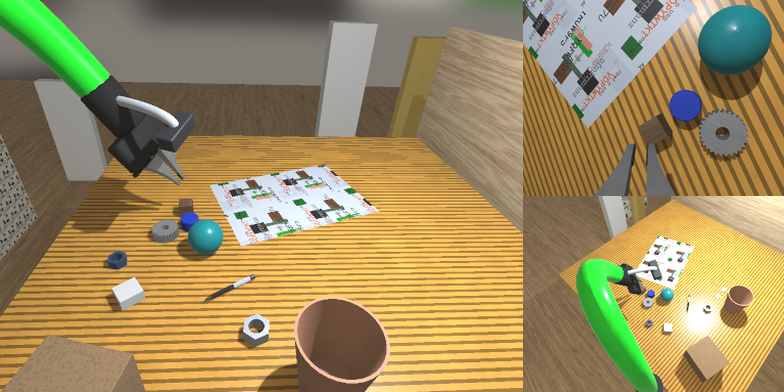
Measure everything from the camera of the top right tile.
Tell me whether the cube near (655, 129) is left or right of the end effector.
Right, that's it.
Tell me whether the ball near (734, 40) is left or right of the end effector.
Right, that's it.
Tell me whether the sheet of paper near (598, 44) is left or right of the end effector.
Left, that's it.
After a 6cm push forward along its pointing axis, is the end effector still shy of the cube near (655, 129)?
no
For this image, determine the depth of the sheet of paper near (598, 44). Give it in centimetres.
Approximately 21.8cm.
